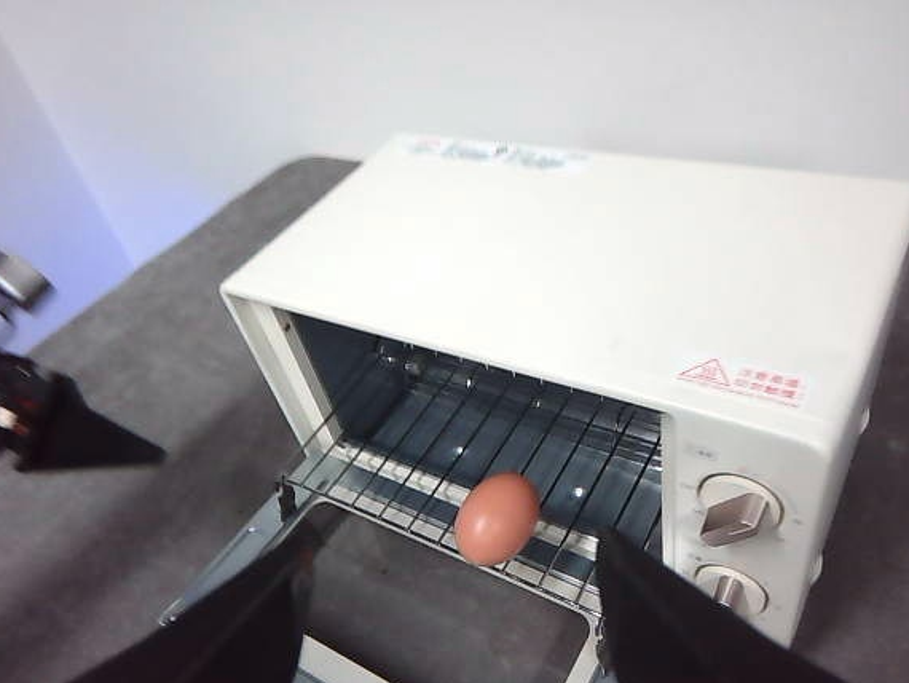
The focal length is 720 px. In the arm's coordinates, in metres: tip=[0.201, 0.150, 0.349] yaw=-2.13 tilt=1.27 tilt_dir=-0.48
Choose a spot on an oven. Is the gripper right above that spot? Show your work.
Oven: at (643, 335)
Where the gripper would land: below the picture
Offset right in the picture ≈ 0.065 m
Offset up in the picture ≈ 0.203 m
Picture right, in the arm's axes = (cos(yaw), sin(yaw)) = (cos(-2.13), sin(-2.13)) = (-0.531, -0.848)
Picture up, in the arm's axes = (-sin(yaw), cos(yaw)) = (0.848, -0.531)
Move = offset right × picture right + offset up × picture up = 0.065 × (-0.531, -0.848) + 0.203 × (0.848, -0.531) = (0.138, -0.163) m
New position = tip + move = (0.201, 0.150) + (0.138, -0.163) = (0.339, -0.013) m
Distance to move = √(0.138² + (-0.163)²) = 0.214 m
Lined up (within 0.02 m)? 0.214 ≥ 0.02, so no
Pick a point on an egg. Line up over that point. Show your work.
Egg: at (498, 514)
Where the gripper would land: below the picture
Offset right in the picture ≈ -0.026 m
Offset up in the picture ≈ 0.198 m
Picture right, in the arm's axes = (cos(yaw), sin(yaw)) = (cos(-2.13), sin(-2.13)) = (-0.531, -0.848)
Picture up, in the arm's axes = (-sin(yaw), cos(yaw)) = (0.848, -0.531)
Move = offset right × picture right + offset up × picture up = -0.026 × (-0.531, -0.848) + 0.198 × (0.848, -0.531) = (0.182, -0.083) m
New position = tip + move = (0.201, 0.150) + (0.182, -0.083) = (0.383, 0.067) m
Distance to move = √(0.182² + (-0.083)²) = 0.200 m
Lined up before moving (within 0.02 m)? 0.200 ≥ 0.02, so no
